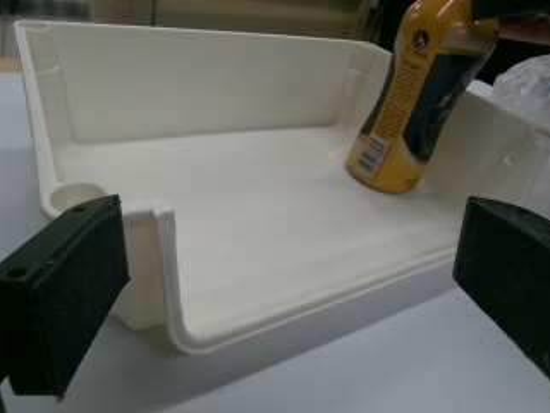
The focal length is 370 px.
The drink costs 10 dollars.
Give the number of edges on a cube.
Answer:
12 edges
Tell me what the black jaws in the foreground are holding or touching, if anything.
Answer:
The two black jaws are apart and don't appear to be holding anything.
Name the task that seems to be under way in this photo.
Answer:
Putting a bottle in a tray, or lifting it out
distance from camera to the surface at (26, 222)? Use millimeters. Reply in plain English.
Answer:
About 209 mm.
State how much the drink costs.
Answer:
The drink costs 10 dollars.
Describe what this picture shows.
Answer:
A yellow bottle with a dark label stands tilted in a white plastic tray on a pale table, with two black gripper jaws in the foreground.
